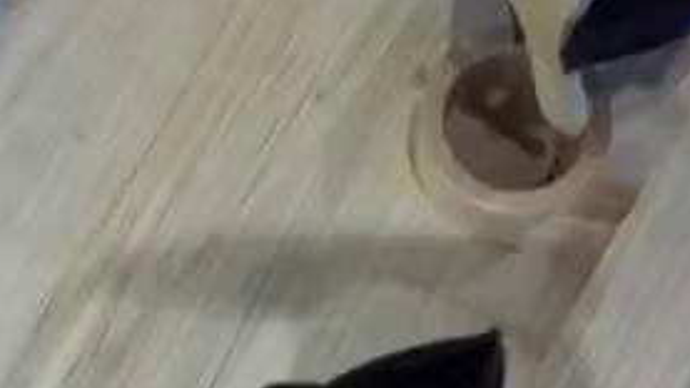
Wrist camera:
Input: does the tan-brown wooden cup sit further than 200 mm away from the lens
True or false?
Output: true
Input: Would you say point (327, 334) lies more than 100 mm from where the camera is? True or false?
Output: true
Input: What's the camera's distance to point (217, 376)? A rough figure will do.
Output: 324 mm
